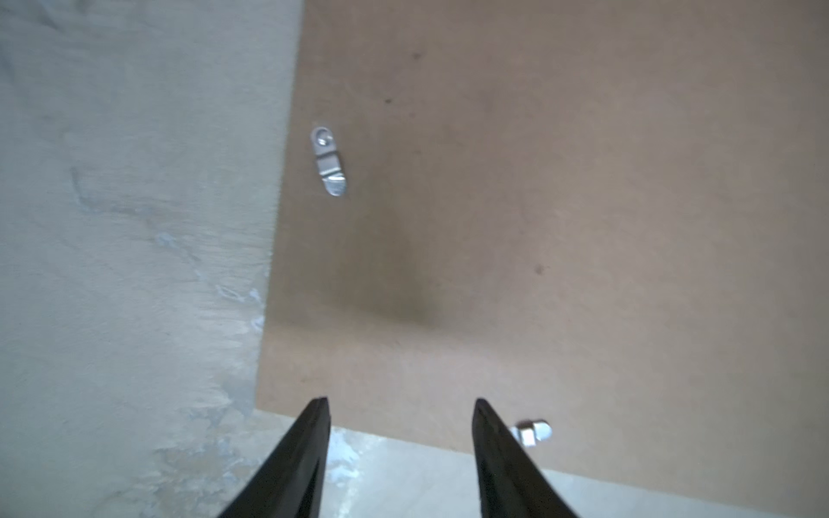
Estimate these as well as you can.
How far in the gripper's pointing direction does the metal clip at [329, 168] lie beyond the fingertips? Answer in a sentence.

Only counting the approach direction, the metal clip at [329, 168] is forward of the fingertip plane by 5.2 centimeters.

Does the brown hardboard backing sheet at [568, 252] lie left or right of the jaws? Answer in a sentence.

To grasp the brown hardboard backing sheet at [568, 252], the jaws have to slide right.

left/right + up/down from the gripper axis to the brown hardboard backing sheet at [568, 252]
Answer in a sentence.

The in-plane displacement from the gripper axis to the brown hardboard backing sheet at [568, 252] amounts to 7.1 centimeters to the right and 3.4 centimeters up.

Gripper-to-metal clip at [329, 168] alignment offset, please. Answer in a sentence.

To aim the arm at the metal clip at [329, 168], jog it 2.5 centimeters to the left and 6.4 centimeters up.

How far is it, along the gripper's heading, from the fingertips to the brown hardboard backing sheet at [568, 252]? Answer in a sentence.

The along-axis distance from the fingertips to the brown hardboard backing sheet at [568, 252] works out to 4.3 centimeters.

